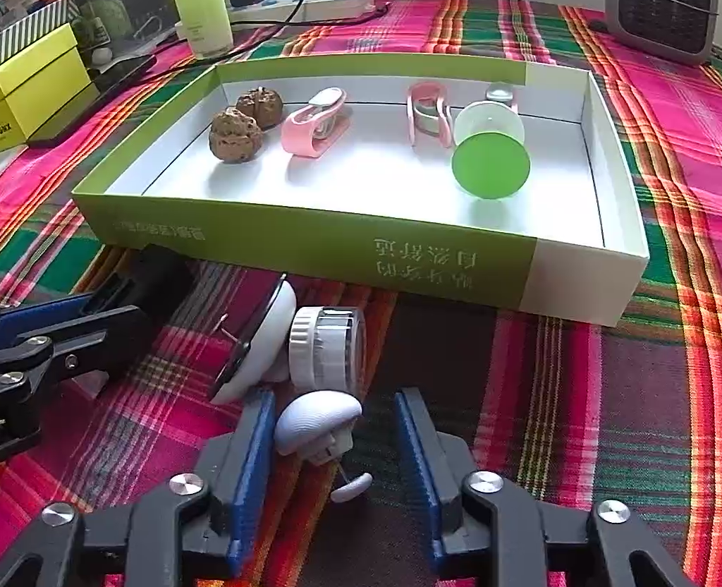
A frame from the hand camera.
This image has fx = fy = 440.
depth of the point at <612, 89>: 9.9 inches
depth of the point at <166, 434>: 5.2 inches
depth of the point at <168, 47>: 18.4 inches
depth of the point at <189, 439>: 5.1 inches
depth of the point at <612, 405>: 4.7 inches
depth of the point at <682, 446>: 4.2 inches
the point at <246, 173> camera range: 8.7 inches
